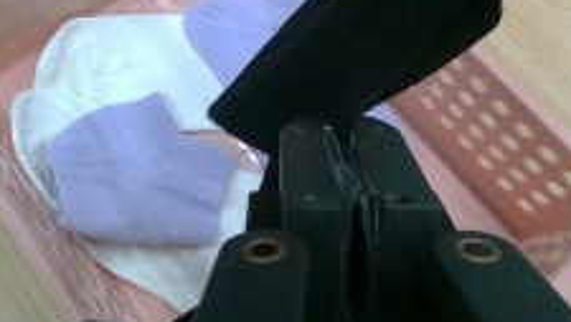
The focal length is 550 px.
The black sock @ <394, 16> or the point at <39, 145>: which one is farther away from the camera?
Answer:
point at <39, 145>
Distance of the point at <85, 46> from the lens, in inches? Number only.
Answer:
13.0
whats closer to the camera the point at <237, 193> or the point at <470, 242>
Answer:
point at <470, 242>
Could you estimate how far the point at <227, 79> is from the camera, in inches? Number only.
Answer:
13.0
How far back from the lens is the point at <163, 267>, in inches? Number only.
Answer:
11.7
